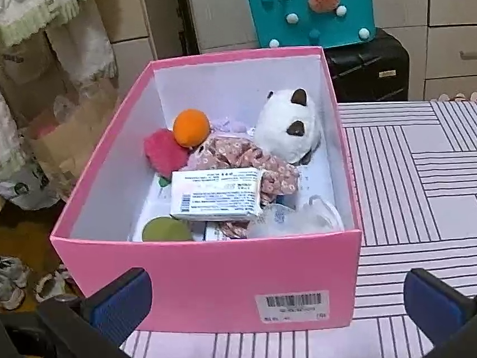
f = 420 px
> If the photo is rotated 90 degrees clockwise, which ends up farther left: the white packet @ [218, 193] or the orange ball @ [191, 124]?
The white packet
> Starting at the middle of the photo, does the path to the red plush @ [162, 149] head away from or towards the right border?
Away from
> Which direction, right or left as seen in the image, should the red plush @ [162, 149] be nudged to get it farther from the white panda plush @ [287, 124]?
Left
